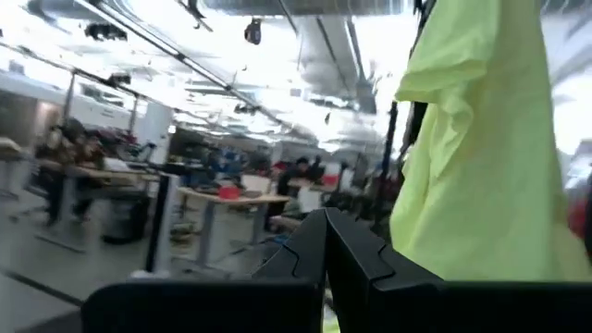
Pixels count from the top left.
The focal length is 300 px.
closer to camera (the spot at 98,182 vs the spot at 92,252) - The spot at 92,252.
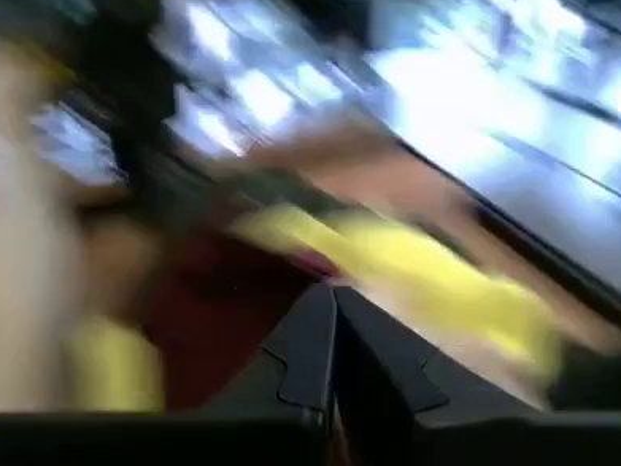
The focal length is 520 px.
closer to camera (the spot at 77,167 vs the spot at 307,161) - The spot at 77,167.
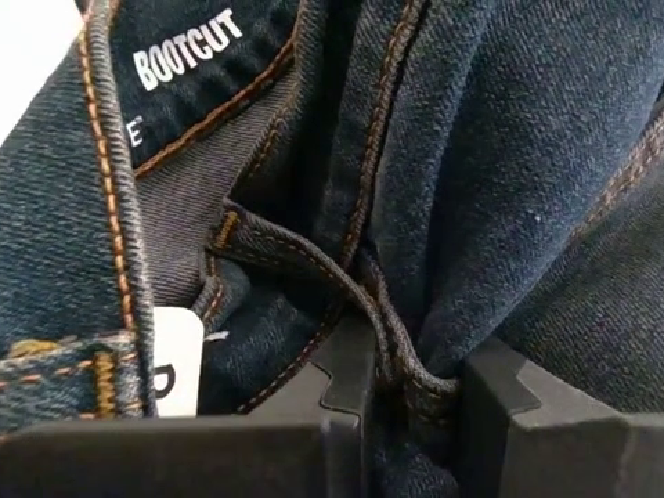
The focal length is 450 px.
closer to camera (the spot at 505,339 vs the spot at 483,446) - The spot at 483,446.
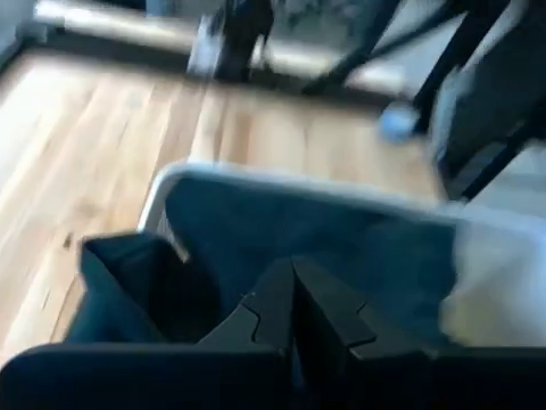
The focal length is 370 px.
closer to camera (the spot at 180,95 vs the spot at 165,391) - The spot at 165,391.
